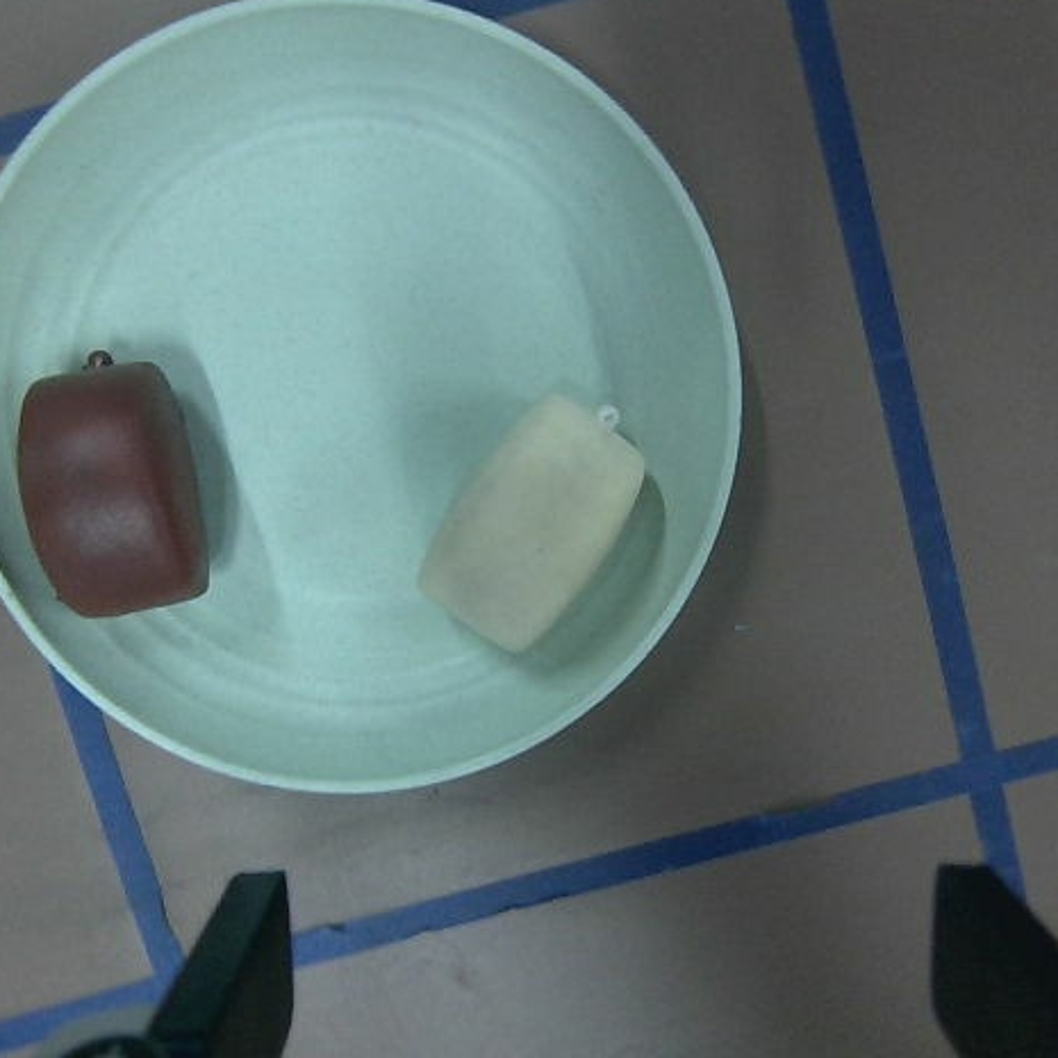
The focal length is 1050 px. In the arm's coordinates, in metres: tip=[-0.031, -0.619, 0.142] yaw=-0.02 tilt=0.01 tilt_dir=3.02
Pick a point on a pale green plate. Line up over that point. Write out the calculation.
Pale green plate: at (367, 217)
Spot straight below the gripper: (573, 690)
Error right in the picture ≈ -0.053 m
Error up in the picture ≈ 0.123 m
Picture right, in the arm's axes = (cos(yaw), sin(yaw)) = (cos(-0.02), sin(-0.02)) = (1.000, -0.020)
Picture up, in the arm's axes = (-sin(yaw), cos(yaw)) = (0.020, 1.000)
Move = error right · picture right + error up · picture up = -0.053 · (1.000, -0.020) + 0.123 · (0.020, 1.000) = (-0.051, 0.124) m
New position = tip + move = (-0.031, -0.619) + (-0.051, 0.124) = (-0.082, -0.495) m
Length of the move = √((-0.051)² + 0.124²) = 0.134 m
Lined up to begin with (within 0.02 m)? 0.134 ≥ 0.02, so no
